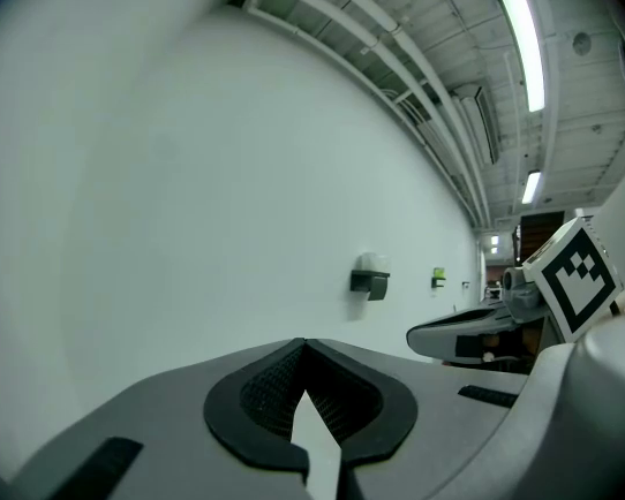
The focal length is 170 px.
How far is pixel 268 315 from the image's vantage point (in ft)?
1.793

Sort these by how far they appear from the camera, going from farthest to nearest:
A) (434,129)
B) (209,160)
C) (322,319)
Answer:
(434,129) → (322,319) → (209,160)

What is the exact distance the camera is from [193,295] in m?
0.417

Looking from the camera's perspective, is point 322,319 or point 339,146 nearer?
point 322,319

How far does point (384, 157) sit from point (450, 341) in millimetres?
1260

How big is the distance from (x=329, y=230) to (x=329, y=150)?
0.397 meters

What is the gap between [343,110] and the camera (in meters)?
0.873

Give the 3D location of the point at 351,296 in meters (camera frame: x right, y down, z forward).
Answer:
(0.180, 0.216, 0.786)

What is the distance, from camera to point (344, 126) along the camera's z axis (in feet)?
2.819

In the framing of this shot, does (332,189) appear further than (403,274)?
No

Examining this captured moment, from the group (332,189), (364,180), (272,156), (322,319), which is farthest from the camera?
(364,180)

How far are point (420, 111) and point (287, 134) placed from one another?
1.573 m

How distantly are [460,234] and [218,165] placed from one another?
3.501 meters

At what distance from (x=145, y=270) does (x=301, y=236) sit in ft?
1.667

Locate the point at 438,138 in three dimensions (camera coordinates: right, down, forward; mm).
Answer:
(1422, -1240, 1537)

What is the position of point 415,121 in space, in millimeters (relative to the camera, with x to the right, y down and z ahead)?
(1054, -1293, 1401)

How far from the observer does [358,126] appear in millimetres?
940

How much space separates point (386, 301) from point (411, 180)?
1.029 meters

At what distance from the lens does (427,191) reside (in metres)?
1.545

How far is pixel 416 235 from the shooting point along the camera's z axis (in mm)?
1272

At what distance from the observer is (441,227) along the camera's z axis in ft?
5.696

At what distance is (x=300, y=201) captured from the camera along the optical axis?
65.4cm
